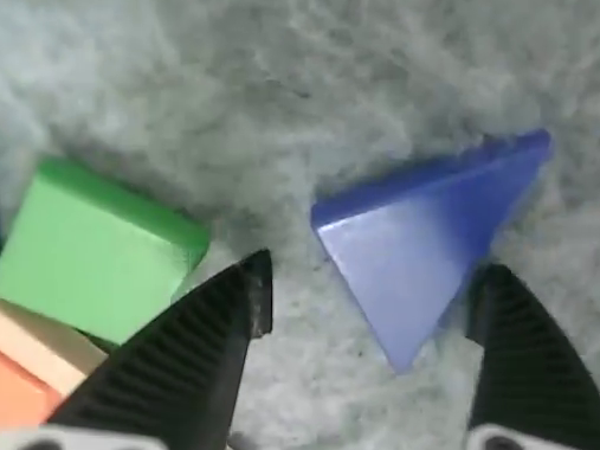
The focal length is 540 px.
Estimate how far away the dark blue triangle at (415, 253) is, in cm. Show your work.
Real span ≈ 4.2 cm
Endpoints: (351, 291), (527, 189)
Apparent span = √((527 - 351)² + (291 - 189)²) = 203 px
Depth = focal length × real span / apparent span = 540 × 4.2 / 203 = 11.2 cm
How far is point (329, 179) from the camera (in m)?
0.110
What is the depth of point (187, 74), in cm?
9.9
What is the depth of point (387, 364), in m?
0.138
